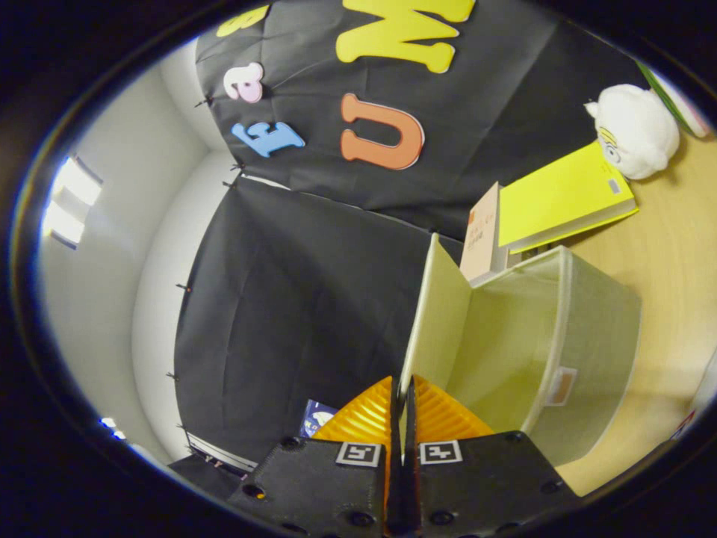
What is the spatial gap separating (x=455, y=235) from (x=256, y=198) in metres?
0.989

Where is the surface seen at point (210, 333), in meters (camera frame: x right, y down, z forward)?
(-0.752, 0.346, 0.977)

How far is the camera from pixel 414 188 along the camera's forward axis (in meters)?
0.808

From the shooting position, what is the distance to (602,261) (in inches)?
8.94

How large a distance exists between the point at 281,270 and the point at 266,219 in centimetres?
29.7

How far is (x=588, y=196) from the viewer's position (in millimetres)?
223

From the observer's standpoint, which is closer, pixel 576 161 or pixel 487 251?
pixel 576 161

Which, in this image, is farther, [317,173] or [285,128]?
[317,173]

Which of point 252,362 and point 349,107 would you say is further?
point 252,362

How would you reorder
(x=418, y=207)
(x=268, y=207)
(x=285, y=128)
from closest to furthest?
(x=285, y=128) < (x=418, y=207) < (x=268, y=207)

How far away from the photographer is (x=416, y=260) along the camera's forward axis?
0.962 m

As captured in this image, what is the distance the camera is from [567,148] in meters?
0.339

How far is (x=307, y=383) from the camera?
0.988 m

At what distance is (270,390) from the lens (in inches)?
37.65

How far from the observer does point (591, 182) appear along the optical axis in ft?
0.716

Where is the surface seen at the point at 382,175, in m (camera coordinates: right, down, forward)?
(0.075, -0.386, 0.808)

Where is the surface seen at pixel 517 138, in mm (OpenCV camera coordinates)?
(374, -386, 413)

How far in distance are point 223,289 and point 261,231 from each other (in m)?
0.371

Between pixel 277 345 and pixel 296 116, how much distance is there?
3.466 ft

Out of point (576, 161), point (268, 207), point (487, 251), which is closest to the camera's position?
point (576, 161)

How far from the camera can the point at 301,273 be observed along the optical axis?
3.482ft

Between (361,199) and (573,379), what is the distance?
101.5cm

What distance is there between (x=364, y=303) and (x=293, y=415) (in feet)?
2.445
